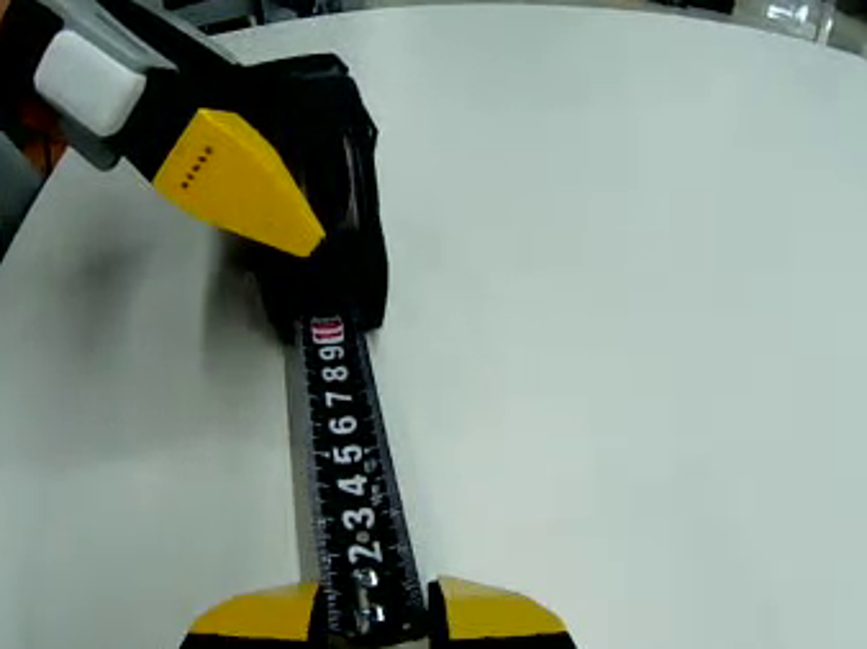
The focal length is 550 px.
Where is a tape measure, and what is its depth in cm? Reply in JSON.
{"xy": [360, 537], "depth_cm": 12.3}
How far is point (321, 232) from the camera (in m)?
0.15
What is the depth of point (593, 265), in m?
0.22
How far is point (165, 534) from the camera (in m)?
0.15
